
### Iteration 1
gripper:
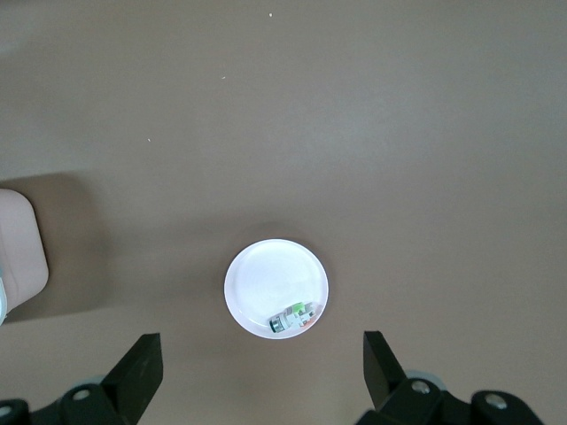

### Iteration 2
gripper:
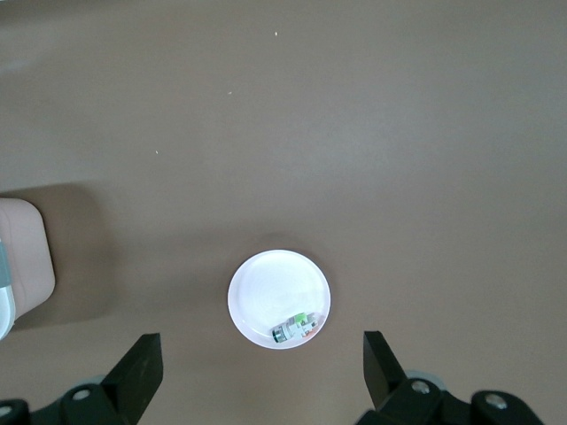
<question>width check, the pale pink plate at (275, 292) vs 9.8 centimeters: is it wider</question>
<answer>yes</answer>
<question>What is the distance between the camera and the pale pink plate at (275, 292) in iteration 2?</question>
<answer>62.6 centimeters</answer>
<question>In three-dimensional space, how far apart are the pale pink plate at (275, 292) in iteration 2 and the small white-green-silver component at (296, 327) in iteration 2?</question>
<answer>7.1 centimeters</answer>
